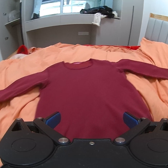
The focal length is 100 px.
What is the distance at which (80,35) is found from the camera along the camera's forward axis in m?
2.151

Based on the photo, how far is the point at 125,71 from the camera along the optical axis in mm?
530

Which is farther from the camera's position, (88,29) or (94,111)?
(88,29)

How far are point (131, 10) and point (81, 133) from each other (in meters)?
2.323

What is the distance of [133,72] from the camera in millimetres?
511

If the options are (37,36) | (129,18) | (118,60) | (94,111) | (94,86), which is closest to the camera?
(94,111)

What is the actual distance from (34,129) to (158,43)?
3.809 ft

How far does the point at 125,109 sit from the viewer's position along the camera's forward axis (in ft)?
0.984

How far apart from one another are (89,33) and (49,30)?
979 millimetres

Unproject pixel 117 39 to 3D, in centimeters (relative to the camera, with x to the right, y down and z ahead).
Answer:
(70.2, -94.7, 181.8)

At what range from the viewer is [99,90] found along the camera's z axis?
39.2cm

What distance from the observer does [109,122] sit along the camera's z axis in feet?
0.889

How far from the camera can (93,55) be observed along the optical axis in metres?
0.791

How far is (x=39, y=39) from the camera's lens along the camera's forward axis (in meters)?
2.003

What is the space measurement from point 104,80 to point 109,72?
8.3cm

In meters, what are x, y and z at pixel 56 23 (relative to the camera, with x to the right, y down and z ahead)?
(-0.533, -1.137, 1.497)

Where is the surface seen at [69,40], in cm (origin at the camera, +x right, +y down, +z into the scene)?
(-36.9, -106.5, 218.5)

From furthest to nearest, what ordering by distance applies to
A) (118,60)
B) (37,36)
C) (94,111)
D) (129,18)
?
(37,36), (129,18), (118,60), (94,111)

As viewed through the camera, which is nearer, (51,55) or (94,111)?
(94,111)

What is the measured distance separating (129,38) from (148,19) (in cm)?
71.1

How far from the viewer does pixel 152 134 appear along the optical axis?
0.177 feet

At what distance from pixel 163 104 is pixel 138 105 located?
0.182 meters

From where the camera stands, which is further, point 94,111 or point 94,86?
point 94,86
